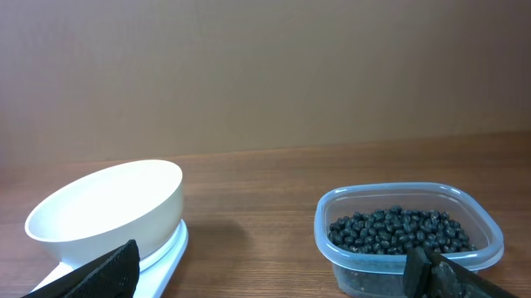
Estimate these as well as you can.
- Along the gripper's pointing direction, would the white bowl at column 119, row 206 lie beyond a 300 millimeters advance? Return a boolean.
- False
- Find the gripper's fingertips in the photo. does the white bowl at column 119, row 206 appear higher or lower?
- In the photo, the white bowl at column 119, row 206 appears higher than the gripper's fingertips.
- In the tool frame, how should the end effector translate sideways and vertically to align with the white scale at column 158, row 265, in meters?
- Shift 0.14 meters left and 0.18 meters down.
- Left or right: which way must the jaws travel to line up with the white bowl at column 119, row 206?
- Pretty sure it's left.
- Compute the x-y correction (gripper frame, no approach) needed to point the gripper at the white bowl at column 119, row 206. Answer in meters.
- Move 0.22 meters left and 0.16 meters down.
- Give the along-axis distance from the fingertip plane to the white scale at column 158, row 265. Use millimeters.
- It's 170 millimeters.
